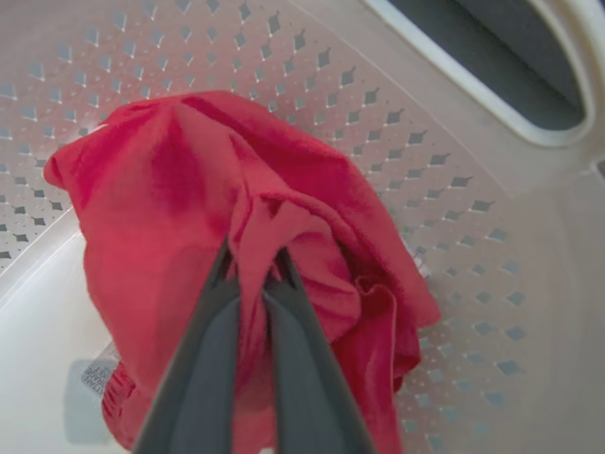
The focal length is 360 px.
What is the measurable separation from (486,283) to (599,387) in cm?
5.4

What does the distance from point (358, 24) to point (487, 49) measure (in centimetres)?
22.4

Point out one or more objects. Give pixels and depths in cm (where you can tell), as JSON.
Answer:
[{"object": "small label", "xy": [96, 377]}, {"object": "soft red fabric garment", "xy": [186, 207]}, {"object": "white side handle", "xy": [601, 72], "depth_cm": 10.3}]

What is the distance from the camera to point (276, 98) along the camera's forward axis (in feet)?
0.574

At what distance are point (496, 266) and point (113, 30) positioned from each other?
0.182 metres

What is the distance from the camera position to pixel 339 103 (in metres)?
0.162

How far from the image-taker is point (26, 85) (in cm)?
10.9

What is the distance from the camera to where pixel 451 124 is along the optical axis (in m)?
0.140

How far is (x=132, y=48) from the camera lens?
132mm

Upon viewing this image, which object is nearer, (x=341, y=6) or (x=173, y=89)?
(x=341, y=6)

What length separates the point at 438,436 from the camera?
6.47 inches

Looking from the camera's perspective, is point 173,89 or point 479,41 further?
point 479,41

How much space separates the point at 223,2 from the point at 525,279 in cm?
16.1

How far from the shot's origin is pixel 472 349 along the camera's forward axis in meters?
0.172

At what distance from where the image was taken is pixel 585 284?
135 mm

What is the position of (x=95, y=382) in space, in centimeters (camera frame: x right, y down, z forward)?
(-12.1, 9.2, 19.2)

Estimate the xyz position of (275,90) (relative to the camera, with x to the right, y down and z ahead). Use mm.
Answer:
(-13, -67, 170)

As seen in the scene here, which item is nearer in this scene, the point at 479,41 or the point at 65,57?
the point at 65,57
